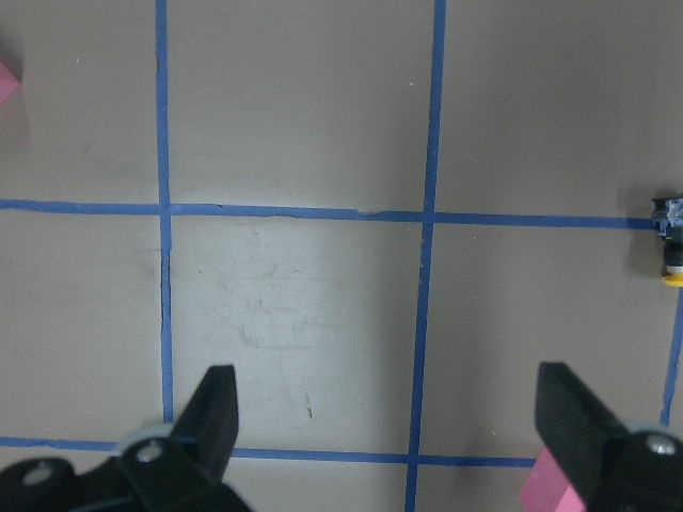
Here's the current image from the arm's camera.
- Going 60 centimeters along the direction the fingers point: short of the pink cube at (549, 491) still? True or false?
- False
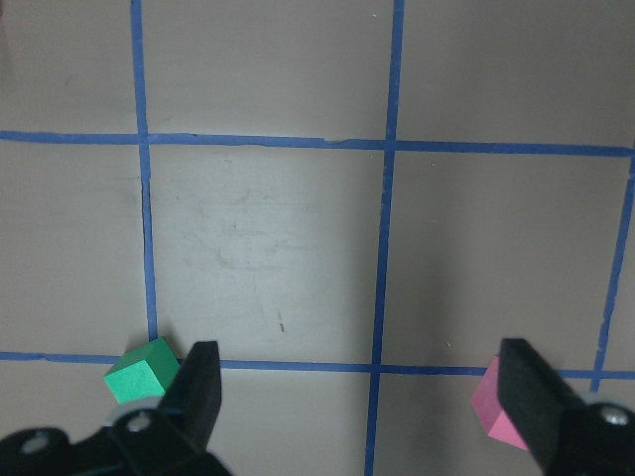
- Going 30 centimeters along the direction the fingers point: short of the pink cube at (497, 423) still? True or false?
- False
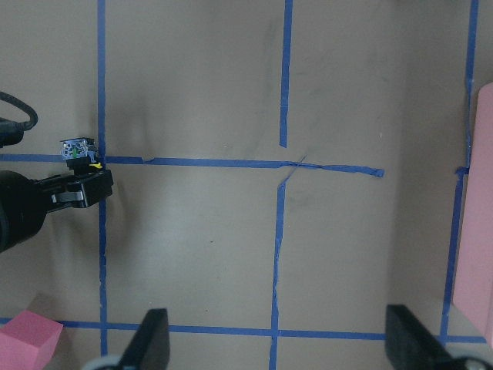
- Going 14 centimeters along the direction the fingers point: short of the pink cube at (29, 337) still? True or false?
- True
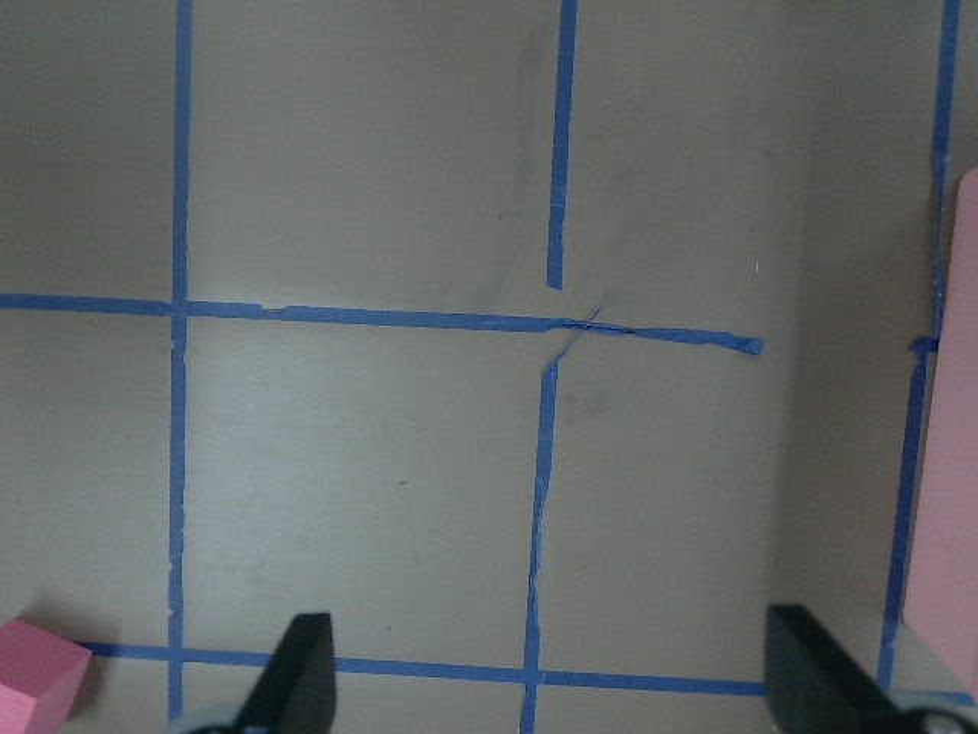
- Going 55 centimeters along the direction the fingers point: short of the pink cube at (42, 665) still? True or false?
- False
